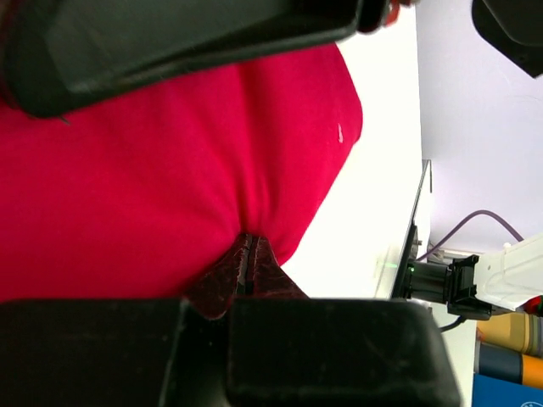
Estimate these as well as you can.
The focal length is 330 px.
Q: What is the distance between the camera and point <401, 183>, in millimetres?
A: 491 mm from the camera.
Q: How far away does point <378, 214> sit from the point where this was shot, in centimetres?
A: The camera is 39.0 cm from point <378, 214>.
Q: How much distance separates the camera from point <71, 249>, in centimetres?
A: It's about 8.5 cm away.
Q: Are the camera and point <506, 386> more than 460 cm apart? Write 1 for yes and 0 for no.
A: 0
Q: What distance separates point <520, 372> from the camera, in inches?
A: Depth: 79.6 in.
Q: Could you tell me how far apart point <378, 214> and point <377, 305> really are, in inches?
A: Approximately 14.8 in.
